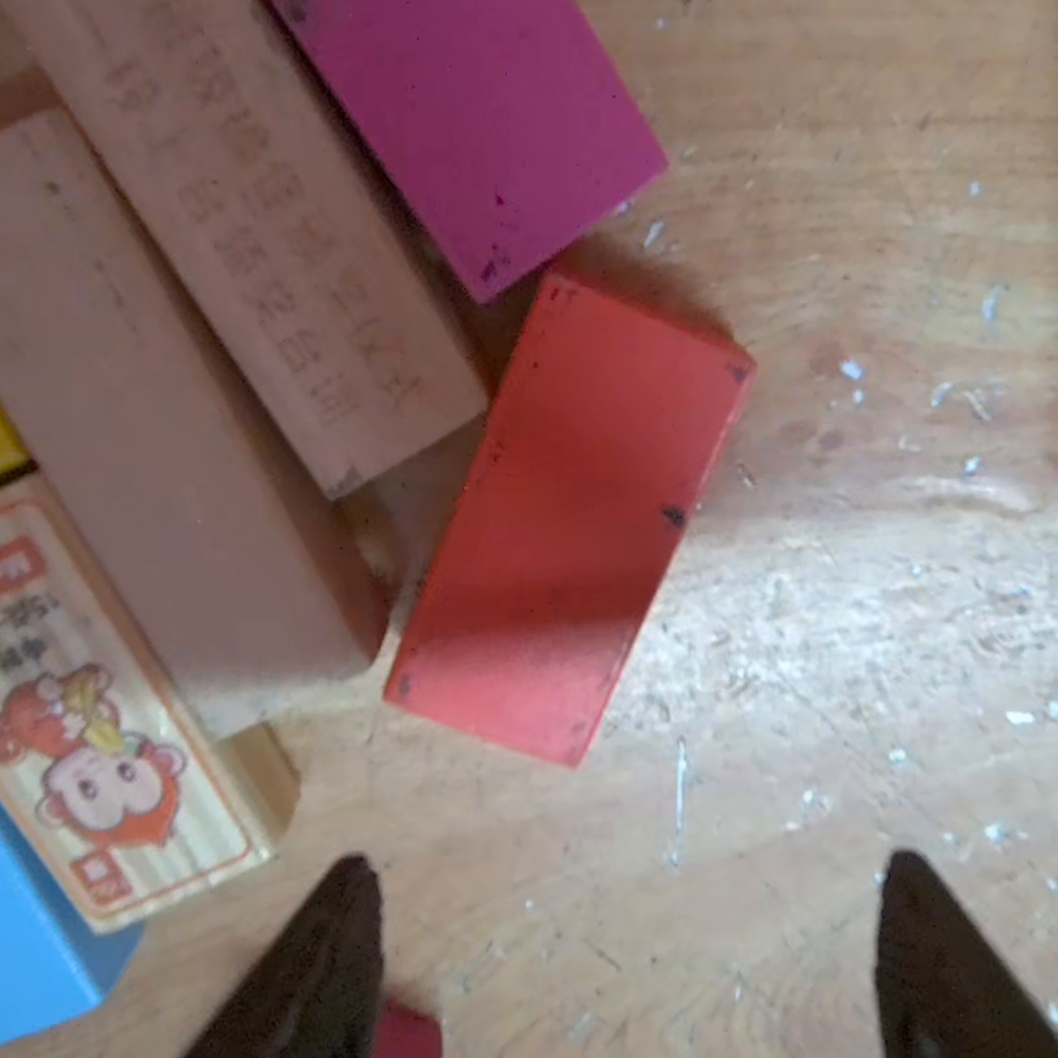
Input: Confirm or deny: the red block at x=570, y=517 is wider than 18mm. Reply YES or NO.
Output: YES
Input: Need to know how long the red block at x=570, y=517 is before moving on. Answer in mm.
Output: 61
Input: How far from the camera would you say the red block at x=570, y=517 is in mm?
Output: 115
